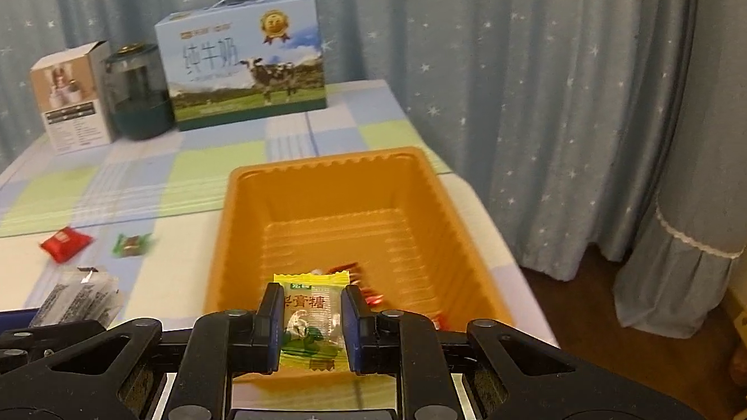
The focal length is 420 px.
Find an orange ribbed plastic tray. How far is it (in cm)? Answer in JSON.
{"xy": [377, 209], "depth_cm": 48.2}
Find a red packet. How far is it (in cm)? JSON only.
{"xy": [65, 242], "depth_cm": 45.8}
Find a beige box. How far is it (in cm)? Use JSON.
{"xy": [68, 80], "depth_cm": 66.6}
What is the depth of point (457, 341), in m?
0.088
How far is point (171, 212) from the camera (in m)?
0.528
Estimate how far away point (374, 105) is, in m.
0.738
